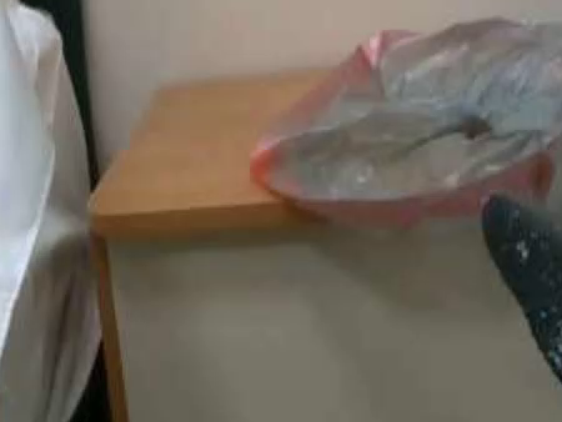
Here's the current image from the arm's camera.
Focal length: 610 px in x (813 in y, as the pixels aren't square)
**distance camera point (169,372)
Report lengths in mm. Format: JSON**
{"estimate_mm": 485}

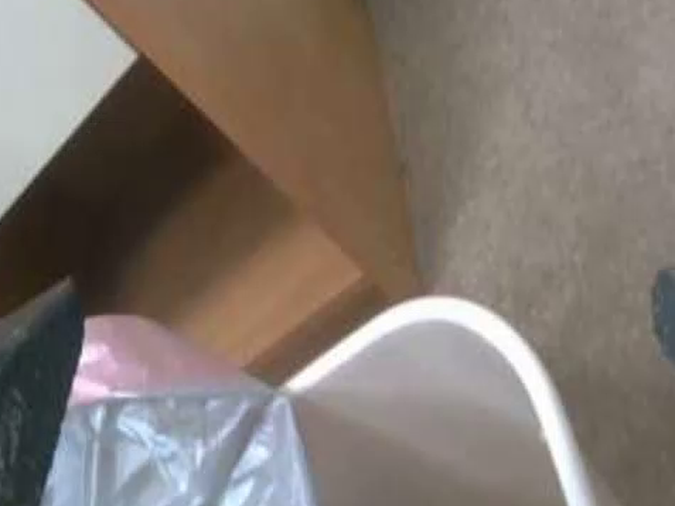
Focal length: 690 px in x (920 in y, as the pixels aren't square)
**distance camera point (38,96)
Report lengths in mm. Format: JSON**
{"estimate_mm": 388}

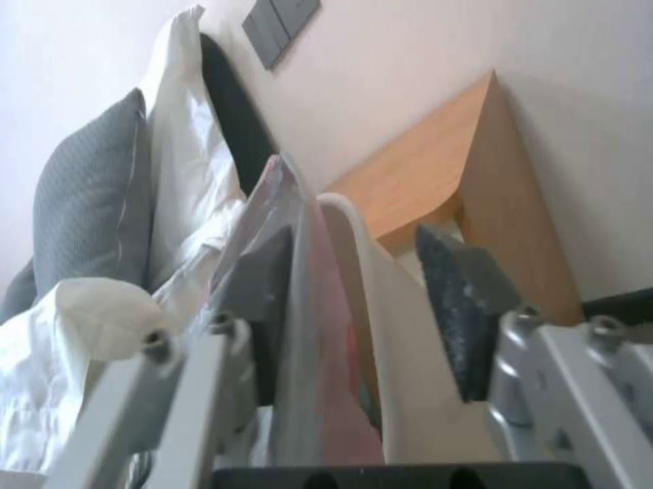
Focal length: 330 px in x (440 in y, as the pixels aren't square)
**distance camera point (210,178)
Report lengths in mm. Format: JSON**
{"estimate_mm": 711}

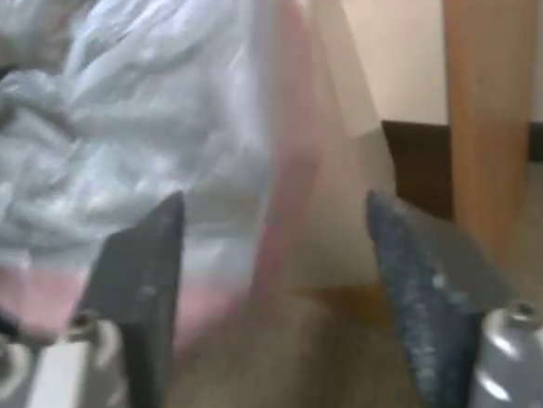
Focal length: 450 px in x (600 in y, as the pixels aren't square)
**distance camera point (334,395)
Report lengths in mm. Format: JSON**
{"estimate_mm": 632}

